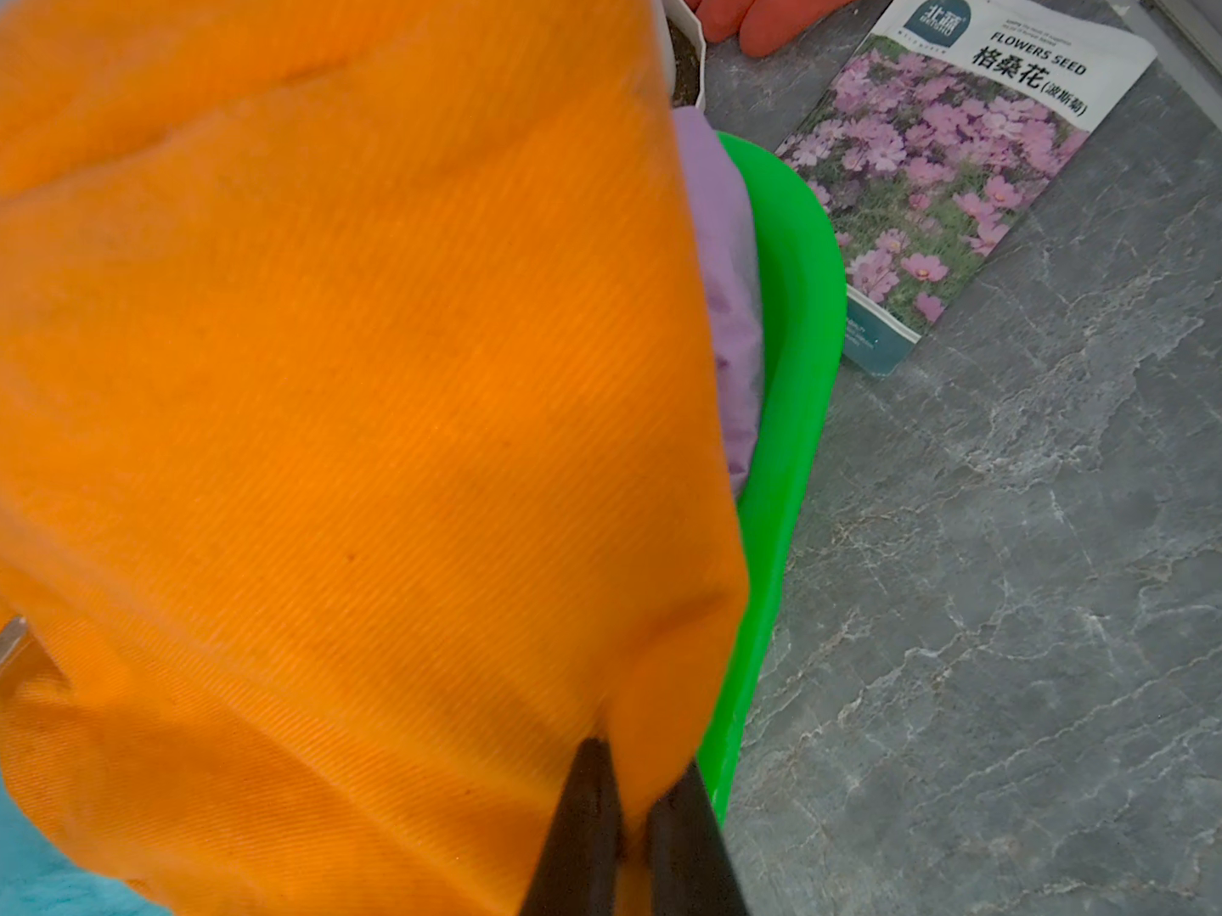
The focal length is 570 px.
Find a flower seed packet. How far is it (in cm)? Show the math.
Location: (974, 89)
Opposite edges: (842, 70), (1017, 216)
Span in pixels = √((1017 - 842)² + (216 - 70)²) = 228 px
Real span ≈ 10.7 cm
Distance from the camera = focal length × real span / span in pixels = 570 × 10.7 / 228 = 26.8 cm
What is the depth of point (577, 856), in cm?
6.7
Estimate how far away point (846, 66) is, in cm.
28.2
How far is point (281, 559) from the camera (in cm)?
8.0
